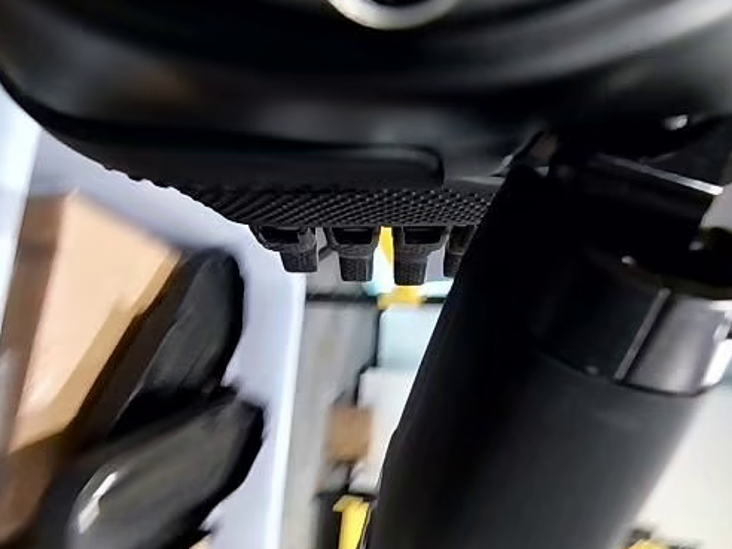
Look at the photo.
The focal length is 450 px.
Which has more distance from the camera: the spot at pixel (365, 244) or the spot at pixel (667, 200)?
the spot at pixel (365, 244)
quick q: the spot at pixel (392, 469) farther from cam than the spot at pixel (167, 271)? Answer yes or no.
no
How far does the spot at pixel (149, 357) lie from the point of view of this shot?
0.439 metres
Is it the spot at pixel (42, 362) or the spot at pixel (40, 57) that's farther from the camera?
the spot at pixel (42, 362)
